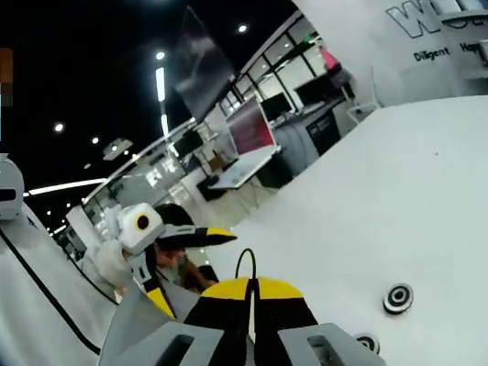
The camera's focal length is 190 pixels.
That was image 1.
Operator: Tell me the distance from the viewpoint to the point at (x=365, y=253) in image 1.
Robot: 27 cm.
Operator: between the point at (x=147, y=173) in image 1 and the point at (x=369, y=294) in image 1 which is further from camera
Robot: The point at (x=147, y=173) in image 1.
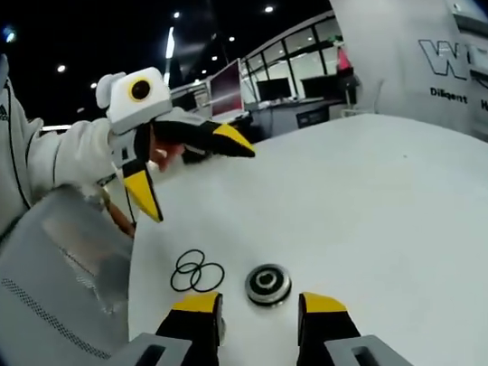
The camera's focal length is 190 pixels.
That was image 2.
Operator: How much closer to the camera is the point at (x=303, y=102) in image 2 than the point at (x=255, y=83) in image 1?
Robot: 232 cm.
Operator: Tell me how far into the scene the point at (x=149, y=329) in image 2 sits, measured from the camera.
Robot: 14 cm.
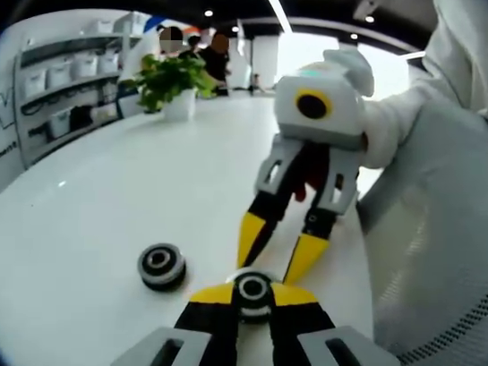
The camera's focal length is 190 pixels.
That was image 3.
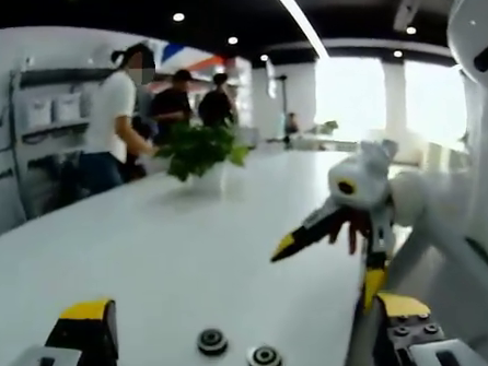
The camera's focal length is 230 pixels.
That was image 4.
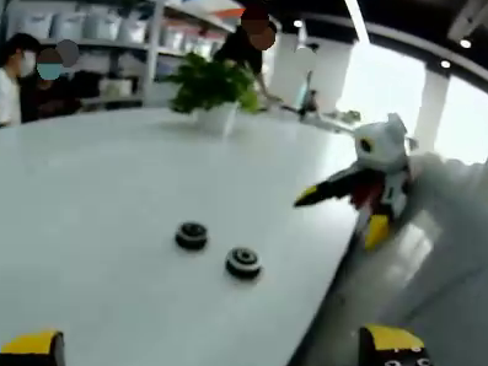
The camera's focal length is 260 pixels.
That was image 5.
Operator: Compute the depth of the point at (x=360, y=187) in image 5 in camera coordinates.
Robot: 39 cm.
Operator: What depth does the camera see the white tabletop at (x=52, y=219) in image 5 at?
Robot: 27 cm.
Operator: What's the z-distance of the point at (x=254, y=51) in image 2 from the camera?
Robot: 384 cm.
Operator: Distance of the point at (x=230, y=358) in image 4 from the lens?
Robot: 24 cm.
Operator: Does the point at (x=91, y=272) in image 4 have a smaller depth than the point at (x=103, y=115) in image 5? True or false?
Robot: True.
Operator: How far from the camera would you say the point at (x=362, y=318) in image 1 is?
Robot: 17 cm.
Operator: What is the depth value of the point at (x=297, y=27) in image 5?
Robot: 471 cm.
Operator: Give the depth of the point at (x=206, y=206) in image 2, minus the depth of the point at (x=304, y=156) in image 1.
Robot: -187 cm.
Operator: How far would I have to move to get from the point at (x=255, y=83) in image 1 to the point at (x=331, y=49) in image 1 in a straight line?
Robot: 275 cm.
